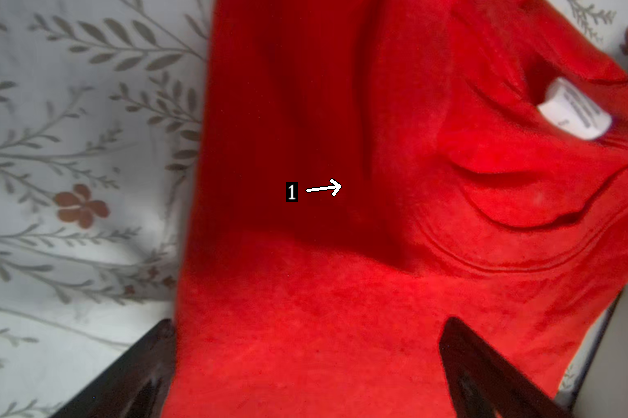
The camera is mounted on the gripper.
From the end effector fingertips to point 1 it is 5.0 cm.
